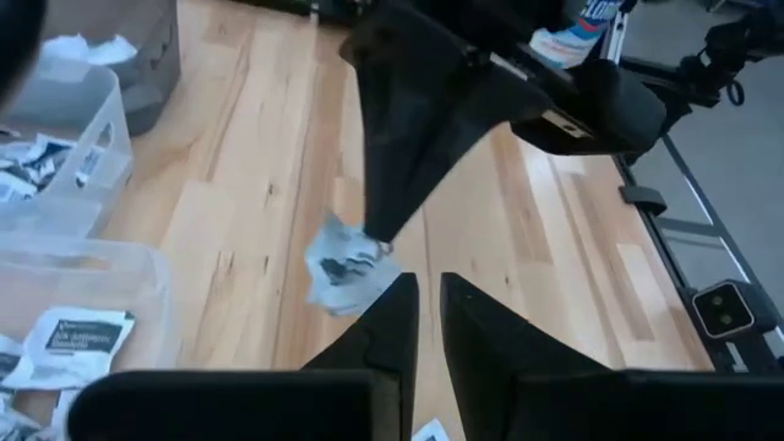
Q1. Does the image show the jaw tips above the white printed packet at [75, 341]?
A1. Yes.

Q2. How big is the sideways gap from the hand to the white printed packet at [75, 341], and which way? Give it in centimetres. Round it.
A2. Left: 21 centimetres.

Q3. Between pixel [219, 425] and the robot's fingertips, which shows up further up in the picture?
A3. The robot's fingertips.

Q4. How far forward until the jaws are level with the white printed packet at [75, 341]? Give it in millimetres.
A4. 111 millimetres.

